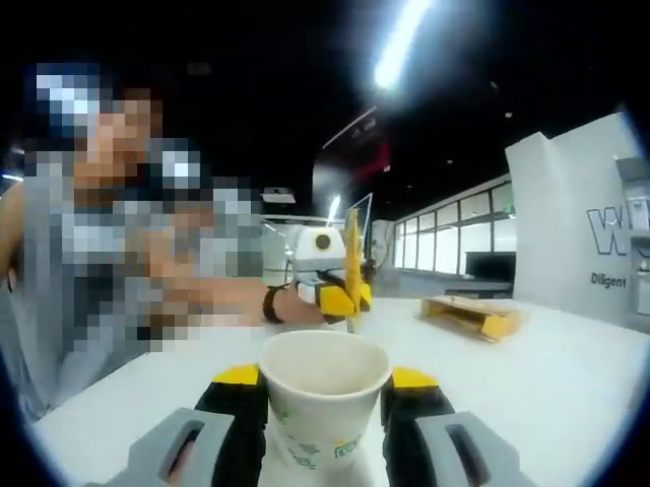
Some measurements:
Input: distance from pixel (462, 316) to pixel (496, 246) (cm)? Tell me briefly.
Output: Roughly 356.2 centimeters in a straight line.
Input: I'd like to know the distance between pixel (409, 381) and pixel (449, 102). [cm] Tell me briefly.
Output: approx 267.7 centimeters
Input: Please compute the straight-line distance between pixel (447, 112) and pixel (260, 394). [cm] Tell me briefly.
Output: Roughly 281.2 centimeters in a straight line.
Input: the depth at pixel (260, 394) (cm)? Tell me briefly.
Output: Maybe 8.1 centimeters.
